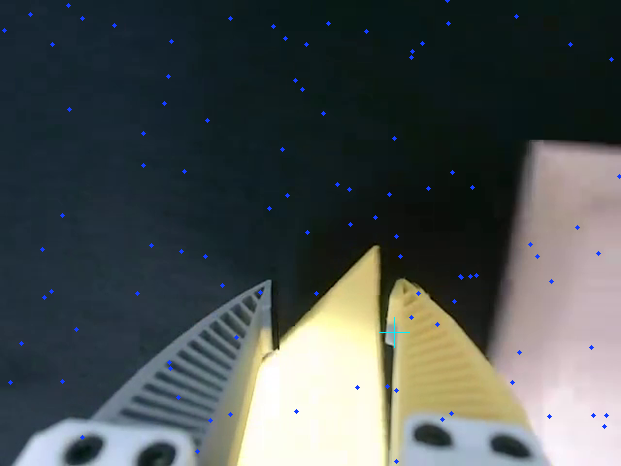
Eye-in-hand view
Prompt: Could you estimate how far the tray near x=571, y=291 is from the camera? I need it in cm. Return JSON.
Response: {"result_cm": 10.2}

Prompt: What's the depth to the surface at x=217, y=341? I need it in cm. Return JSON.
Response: {"result_cm": 9.9}

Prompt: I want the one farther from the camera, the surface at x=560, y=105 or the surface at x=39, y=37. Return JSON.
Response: {"result": "surface at x=39, y=37"}

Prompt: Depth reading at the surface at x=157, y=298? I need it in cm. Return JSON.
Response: {"result_cm": 13.1}

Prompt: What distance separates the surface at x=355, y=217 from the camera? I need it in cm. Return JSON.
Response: {"result_cm": 11.2}

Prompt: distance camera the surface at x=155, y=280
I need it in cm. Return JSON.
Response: {"result_cm": 12.9}

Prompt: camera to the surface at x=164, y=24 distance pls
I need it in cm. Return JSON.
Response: {"result_cm": 11.2}

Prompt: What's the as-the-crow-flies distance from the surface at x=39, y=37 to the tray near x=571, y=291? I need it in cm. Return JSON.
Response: {"result_cm": 14.9}

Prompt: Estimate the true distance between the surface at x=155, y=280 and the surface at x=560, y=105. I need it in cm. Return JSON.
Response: {"result_cm": 11.2}

